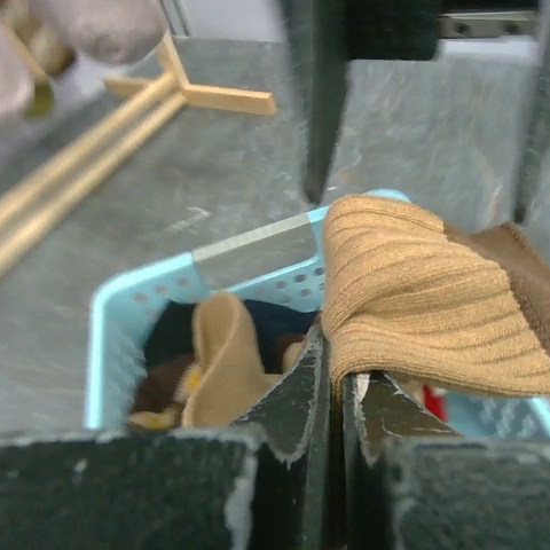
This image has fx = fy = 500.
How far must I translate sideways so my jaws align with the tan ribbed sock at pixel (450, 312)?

right by 3 centimeters

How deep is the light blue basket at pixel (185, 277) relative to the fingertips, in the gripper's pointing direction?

13 centimeters

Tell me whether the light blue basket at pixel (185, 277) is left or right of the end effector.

left

